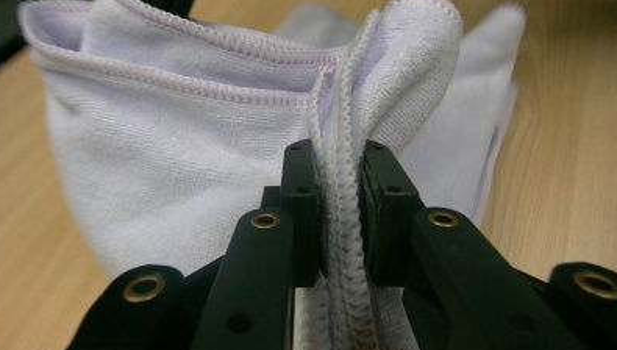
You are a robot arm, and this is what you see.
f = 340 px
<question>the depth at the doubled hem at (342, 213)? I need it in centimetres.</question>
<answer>Approx. 9.3cm</answer>
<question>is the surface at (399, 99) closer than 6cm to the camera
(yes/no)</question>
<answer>No</answer>
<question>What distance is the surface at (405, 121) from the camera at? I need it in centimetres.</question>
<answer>Approx. 13.7cm</answer>
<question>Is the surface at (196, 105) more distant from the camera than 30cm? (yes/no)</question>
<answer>No</answer>
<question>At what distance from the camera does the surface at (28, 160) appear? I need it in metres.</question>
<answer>Approx. 0.275m</answer>
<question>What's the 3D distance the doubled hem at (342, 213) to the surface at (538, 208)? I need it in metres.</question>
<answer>Approx. 0.140m</answer>
